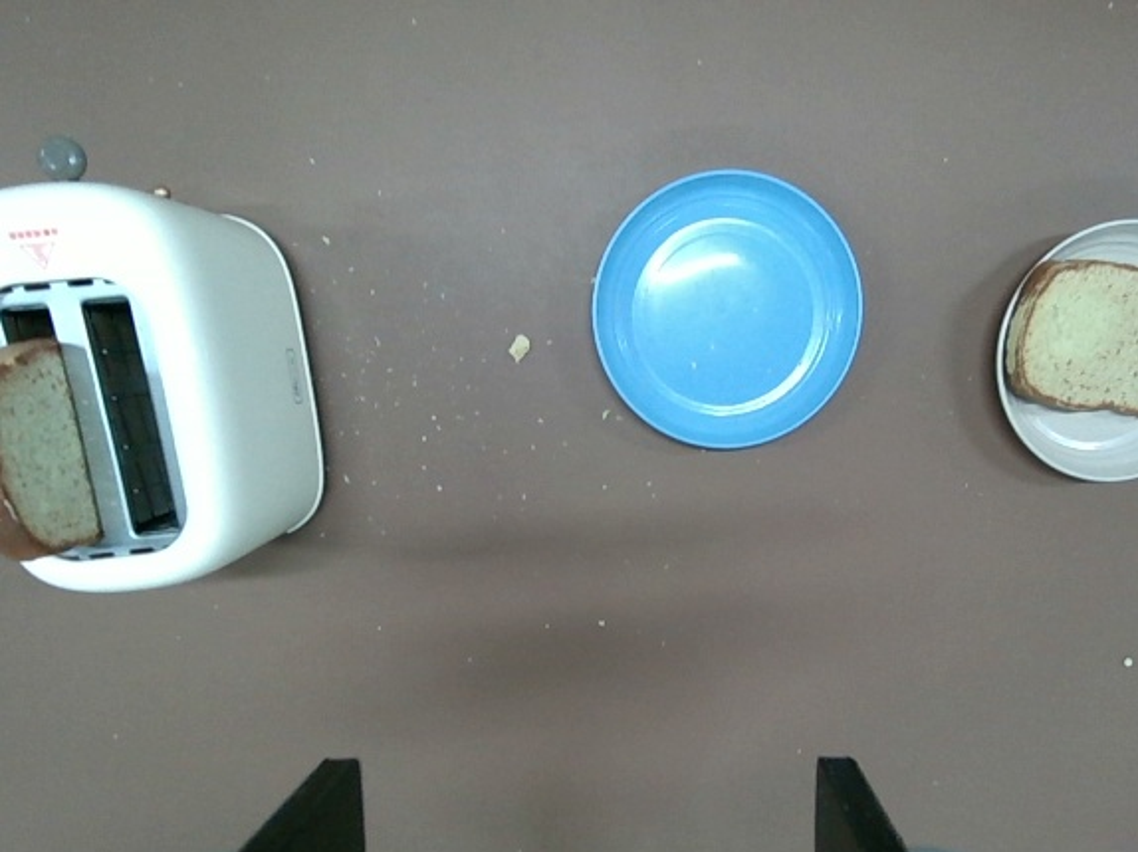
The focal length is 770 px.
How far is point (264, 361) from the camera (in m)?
0.483
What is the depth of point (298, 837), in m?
0.122
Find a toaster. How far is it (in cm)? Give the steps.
Position in the image: (165, 298)
Edge pixels: (140, 192), (181, 581)
Span in the image = √((181 - 140)² + (581 - 192)²) = 391 px
True span ≈ 21.1 cm
Depth = focal length × true span / span in the image = 770 × 21.1 / 391 = 41.6 cm
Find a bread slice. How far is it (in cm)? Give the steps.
Position in the image: (50, 516)
Edge pixels: (8, 345), (54, 552)
Span in the image = √((54 - 8)² + (552 - 345)²) = 212 px
True span ≈ 10.4 cm
Depth = focal length × true span / span in the image = 770 × 10.4 / 212 = 37.8 cm
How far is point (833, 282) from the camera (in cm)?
57.0
